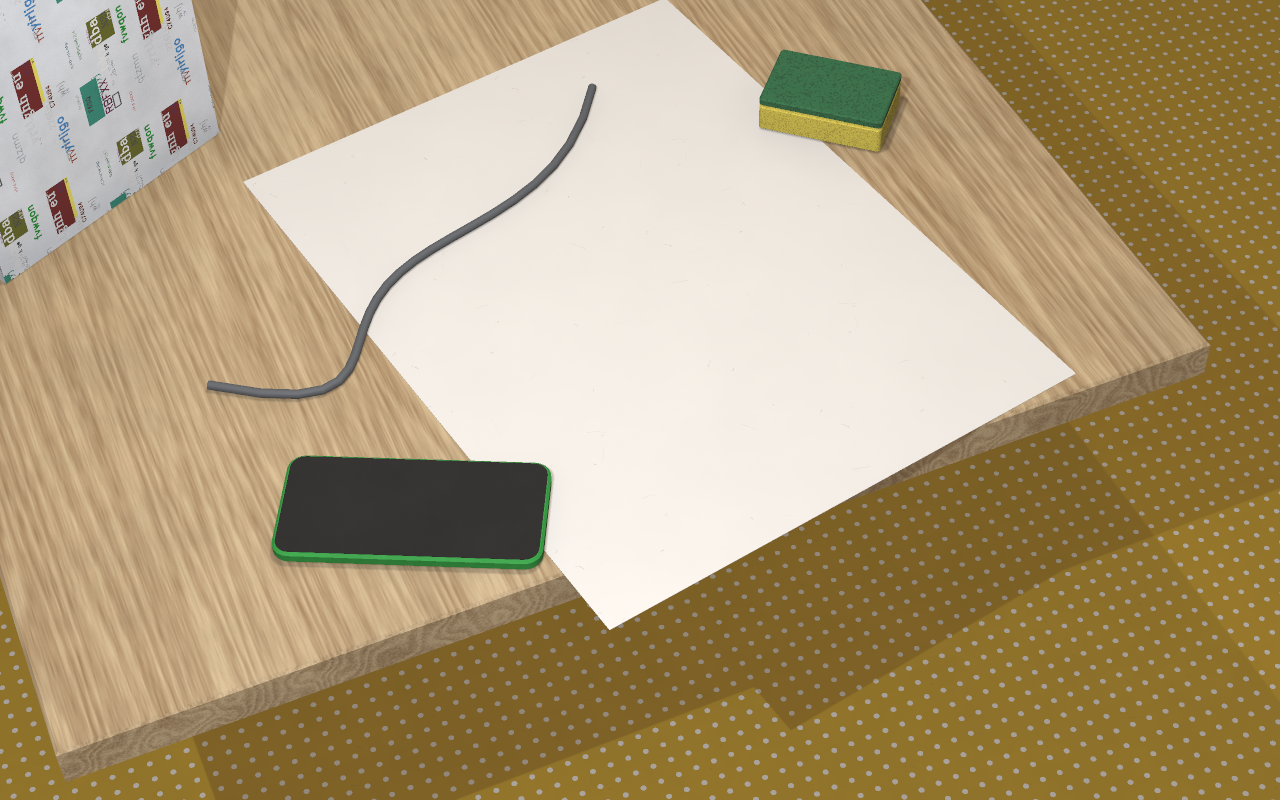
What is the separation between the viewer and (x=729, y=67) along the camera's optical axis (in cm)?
160.9

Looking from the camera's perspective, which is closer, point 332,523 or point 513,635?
point 332,523

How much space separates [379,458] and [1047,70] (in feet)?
4.818

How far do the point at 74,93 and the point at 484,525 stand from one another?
0.397 metres

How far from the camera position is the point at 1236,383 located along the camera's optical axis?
229.5 cm

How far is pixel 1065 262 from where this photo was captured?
1.473 m

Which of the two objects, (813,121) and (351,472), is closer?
(351,472)

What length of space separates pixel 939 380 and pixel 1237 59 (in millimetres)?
1379

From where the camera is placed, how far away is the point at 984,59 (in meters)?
2.641

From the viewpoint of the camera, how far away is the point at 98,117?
1473 millimetres

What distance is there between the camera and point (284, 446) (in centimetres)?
138.2

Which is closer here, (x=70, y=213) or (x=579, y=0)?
(x=70, y=213)

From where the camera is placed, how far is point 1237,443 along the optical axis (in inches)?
88.29

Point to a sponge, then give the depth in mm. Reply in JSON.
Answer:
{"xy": [830, 100], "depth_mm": 1542}

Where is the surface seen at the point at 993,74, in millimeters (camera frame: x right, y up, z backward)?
(407, 375, -2622)

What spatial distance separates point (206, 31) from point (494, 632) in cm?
68.9

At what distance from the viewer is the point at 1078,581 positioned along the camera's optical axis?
213.4 cm

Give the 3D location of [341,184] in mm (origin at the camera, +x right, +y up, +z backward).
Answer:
(-201, 145, -1537)
